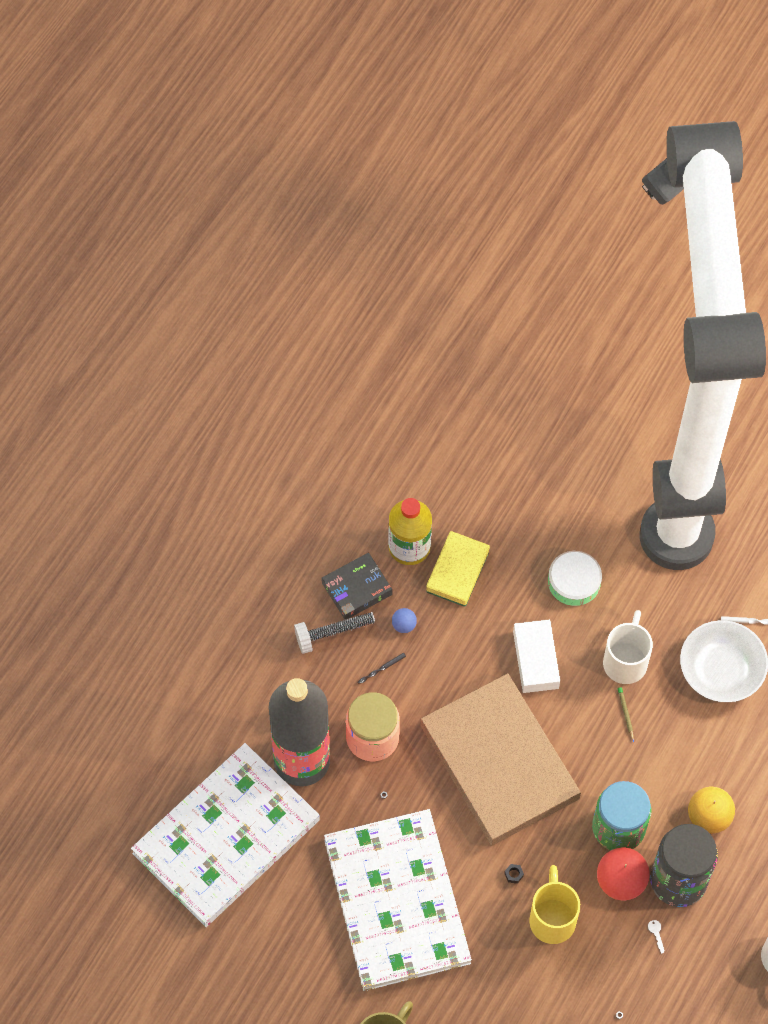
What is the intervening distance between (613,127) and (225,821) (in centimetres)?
143.3

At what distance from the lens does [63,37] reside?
4.691 meters

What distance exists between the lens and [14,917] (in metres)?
4.014

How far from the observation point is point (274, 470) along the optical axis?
4.333 meters

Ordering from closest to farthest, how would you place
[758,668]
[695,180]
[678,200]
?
[695,180] → [758,668] → [678,200]

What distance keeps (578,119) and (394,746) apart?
1.217 m

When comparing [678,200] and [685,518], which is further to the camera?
[678,200]

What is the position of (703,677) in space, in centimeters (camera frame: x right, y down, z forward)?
(50.6, 26.2, 417.9)

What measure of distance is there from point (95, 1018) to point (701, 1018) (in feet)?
2.977

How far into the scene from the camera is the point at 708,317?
3.687 metres

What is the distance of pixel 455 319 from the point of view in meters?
4.454

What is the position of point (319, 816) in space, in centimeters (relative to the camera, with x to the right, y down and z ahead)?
(-9.9, 46.9, 406.5)

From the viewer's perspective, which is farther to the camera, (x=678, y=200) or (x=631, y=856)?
(x=678, y=200)

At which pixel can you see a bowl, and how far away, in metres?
(724,661), 4.191 metres

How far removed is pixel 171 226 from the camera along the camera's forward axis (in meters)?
4.528

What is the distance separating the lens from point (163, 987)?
3970 millimetres

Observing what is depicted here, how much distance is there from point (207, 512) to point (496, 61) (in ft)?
3.304

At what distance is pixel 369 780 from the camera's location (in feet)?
13.480
